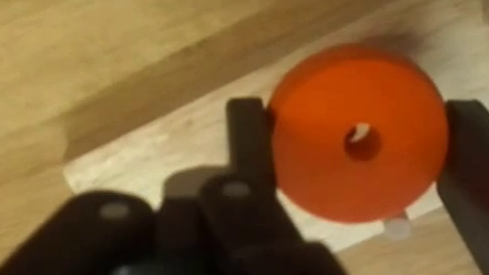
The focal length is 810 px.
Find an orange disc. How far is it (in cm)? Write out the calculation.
Pixel: (354, 175)
Endpoints: (352, 44), (368, 222)
Size in the image = √((368 − 352)² + (222 − 44)²) = 179 px
Actual size ≈ 3.7 cm
Depth = focal length × actual size / size in the image = 810 × 3.7 / 179 = 16.7 cm
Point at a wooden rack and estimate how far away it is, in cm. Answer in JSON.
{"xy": [159, 142], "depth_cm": 19.5}
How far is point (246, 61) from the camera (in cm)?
19.4
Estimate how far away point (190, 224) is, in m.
0.125
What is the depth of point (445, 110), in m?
0.166
